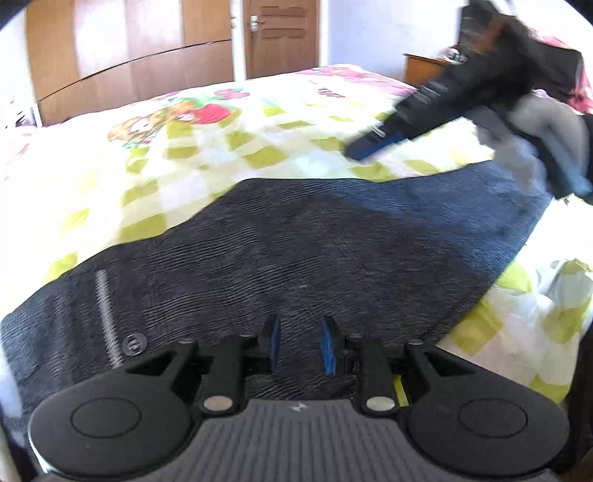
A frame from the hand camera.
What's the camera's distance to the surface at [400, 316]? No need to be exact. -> 18 centimeters.
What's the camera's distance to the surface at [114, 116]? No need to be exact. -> 72 centimeters.
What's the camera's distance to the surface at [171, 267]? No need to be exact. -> 19 centimeters.
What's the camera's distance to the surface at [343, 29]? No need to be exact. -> 216 centimeters.
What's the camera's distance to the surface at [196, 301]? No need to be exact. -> 17 centimeters.
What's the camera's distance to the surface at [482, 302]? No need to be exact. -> 19 centimeters.
